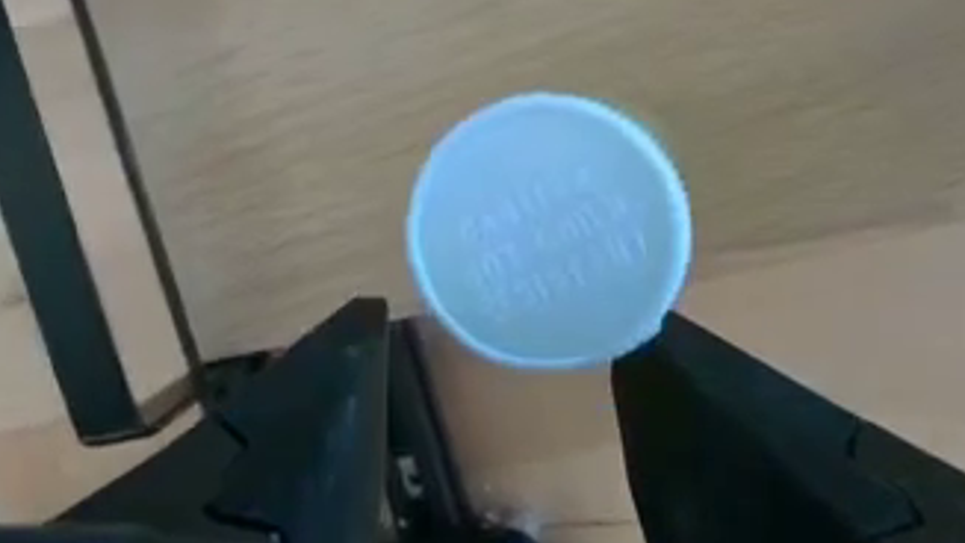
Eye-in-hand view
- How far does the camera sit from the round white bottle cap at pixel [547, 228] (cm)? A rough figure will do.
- 8cm
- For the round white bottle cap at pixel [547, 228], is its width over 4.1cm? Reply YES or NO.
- NO
